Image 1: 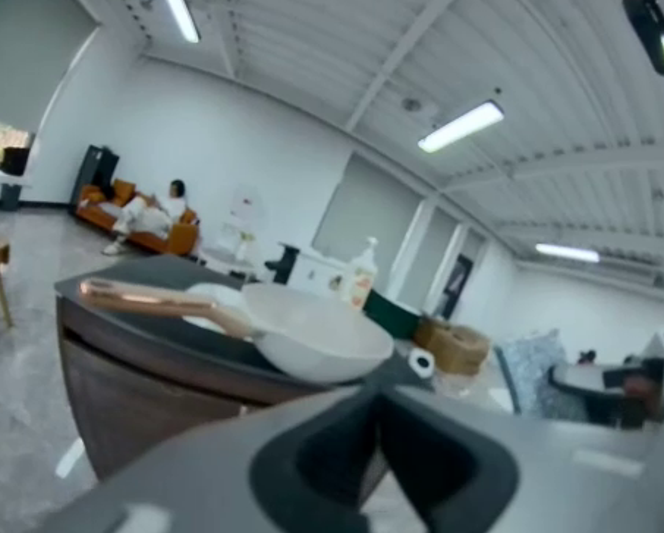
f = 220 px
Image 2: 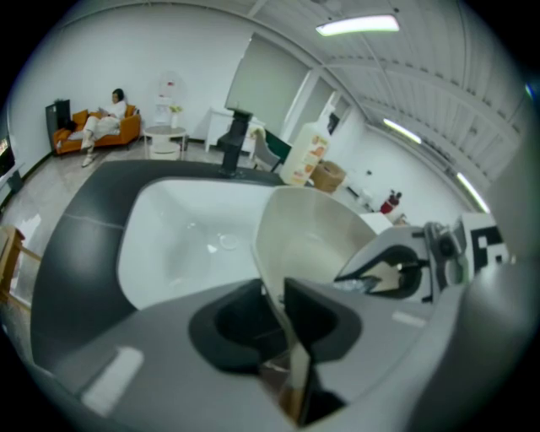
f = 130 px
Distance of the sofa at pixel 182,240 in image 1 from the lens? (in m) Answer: Somewhere near 2.63 m.
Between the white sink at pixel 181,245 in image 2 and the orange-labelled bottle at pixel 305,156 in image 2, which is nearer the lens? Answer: The white sink, by the look of it.
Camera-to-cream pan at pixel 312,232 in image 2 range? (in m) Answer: Maybe 0.28 m.
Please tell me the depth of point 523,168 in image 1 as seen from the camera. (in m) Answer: Around 1.83 m.
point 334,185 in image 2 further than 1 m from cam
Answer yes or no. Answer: yes
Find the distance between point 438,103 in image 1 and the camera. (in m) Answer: 1.83 m, roughly.
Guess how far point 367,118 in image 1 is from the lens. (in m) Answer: Maybe 2.70 m.
